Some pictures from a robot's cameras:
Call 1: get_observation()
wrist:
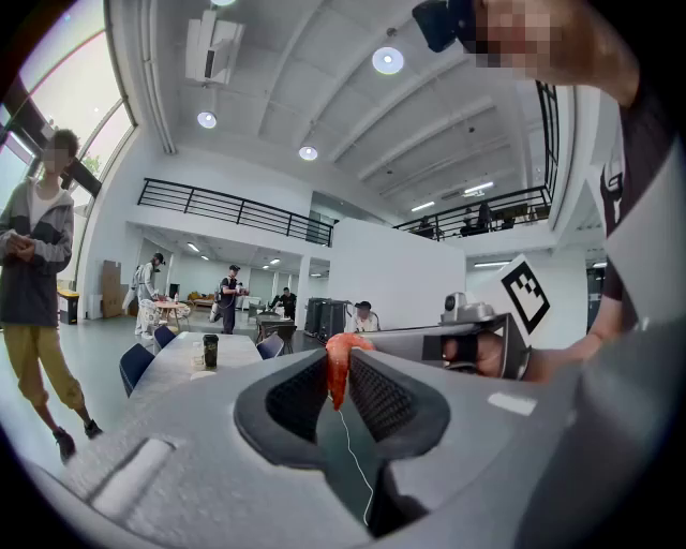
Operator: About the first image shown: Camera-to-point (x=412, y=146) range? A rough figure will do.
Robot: around 14 ft
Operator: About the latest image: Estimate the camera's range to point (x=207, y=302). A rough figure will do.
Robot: around 20 ft
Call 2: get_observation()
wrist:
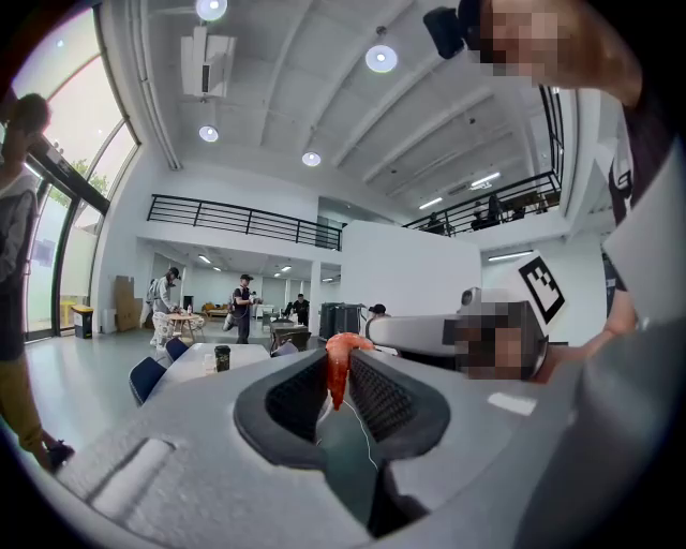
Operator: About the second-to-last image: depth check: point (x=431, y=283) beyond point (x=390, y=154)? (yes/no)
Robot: no
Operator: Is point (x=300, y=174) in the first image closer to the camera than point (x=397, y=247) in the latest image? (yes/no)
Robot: no
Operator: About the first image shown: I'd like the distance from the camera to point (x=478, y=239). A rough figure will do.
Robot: around 11 ft
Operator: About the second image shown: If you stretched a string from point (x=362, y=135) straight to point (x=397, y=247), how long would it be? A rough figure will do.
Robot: around 13 ft
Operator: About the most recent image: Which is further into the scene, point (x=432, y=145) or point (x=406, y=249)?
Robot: point (x=432, y=145)
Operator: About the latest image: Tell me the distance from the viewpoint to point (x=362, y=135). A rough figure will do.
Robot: around 14 ft
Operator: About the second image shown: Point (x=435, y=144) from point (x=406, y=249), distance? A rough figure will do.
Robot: around 14 ft
